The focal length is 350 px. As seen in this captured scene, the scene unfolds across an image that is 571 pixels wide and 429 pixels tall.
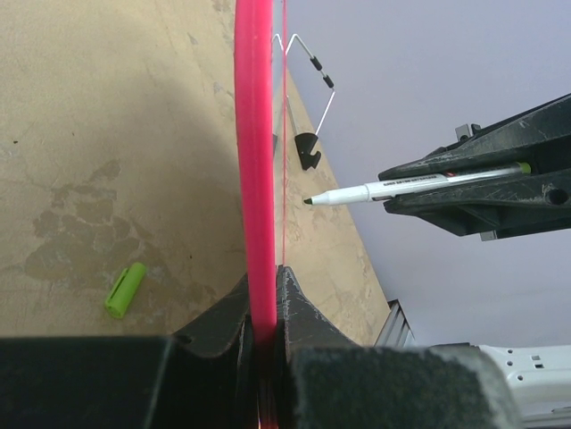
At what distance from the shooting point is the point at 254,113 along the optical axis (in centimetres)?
6.6

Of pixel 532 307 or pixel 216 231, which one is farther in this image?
pixel 532 307

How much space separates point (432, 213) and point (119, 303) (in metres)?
0.21

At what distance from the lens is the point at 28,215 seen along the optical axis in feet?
0.70

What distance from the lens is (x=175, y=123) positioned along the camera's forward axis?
14.51 inches

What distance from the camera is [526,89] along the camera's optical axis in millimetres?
618

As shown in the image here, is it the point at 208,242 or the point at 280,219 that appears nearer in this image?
the point at 208,242

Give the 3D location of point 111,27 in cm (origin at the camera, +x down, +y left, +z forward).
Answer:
(-18.8, 17.8, 34.1)

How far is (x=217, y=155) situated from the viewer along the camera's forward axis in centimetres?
41.2

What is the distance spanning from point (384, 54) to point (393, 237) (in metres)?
0.38

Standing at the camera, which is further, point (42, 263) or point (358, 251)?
point (358, 251)

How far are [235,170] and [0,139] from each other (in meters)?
0.24

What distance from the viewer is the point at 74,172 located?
0.25 m

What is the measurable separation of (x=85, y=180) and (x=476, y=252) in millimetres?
694

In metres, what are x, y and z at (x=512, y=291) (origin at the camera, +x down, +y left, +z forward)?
(0.146, -0.437, 0.680)

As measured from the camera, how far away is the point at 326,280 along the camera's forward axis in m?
0.54

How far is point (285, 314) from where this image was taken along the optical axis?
97 millimetres

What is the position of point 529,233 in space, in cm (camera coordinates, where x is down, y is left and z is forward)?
(1.0, -14.4, 20.8)

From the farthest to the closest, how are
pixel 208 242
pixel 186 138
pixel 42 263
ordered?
pixel 186 138 → pixel 208 242 → pixel 42 263

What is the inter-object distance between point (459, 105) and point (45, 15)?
0.66 metres

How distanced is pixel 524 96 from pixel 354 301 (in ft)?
1.57

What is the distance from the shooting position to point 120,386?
3.8 cm

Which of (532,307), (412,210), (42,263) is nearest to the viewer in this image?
(412,210)
